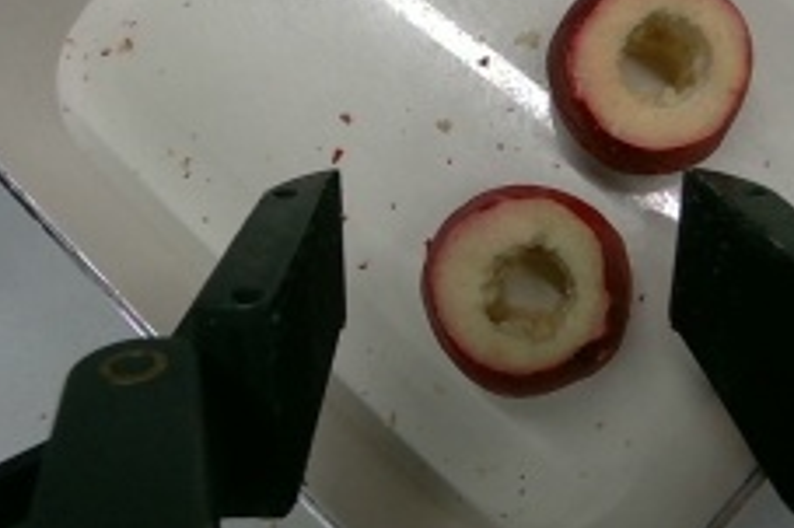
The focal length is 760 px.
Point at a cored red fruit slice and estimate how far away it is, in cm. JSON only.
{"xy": [526, 274], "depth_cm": 11.2}
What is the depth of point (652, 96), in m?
0.11
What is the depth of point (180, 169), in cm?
14.0
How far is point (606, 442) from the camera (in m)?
0.12
